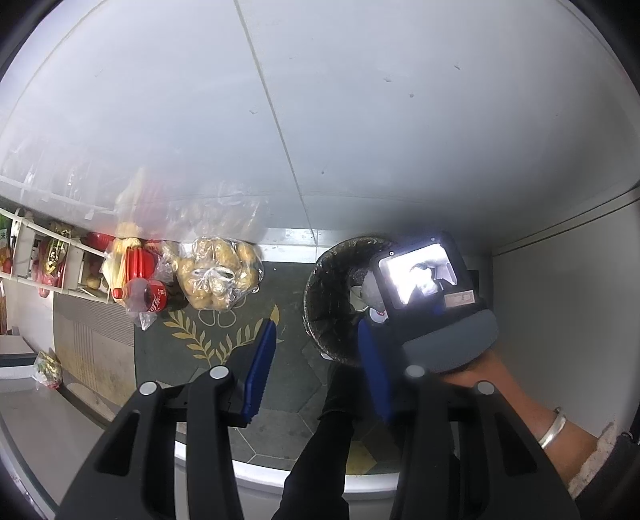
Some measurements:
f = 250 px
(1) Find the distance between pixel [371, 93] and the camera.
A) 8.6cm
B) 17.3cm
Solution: B
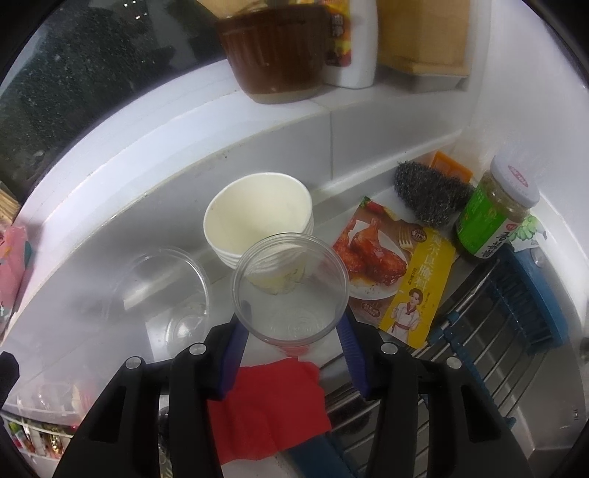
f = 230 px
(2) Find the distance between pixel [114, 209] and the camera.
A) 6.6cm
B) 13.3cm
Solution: B
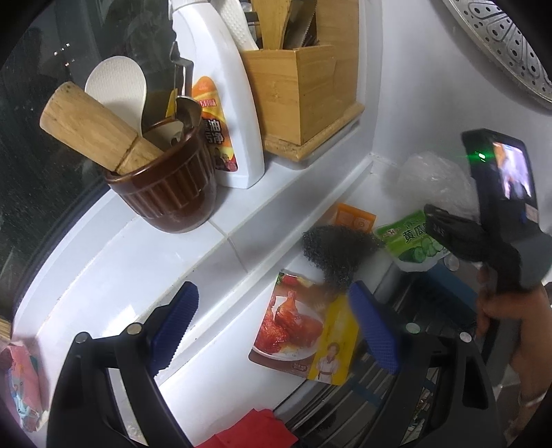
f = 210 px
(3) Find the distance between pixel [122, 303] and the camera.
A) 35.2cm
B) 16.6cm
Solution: B
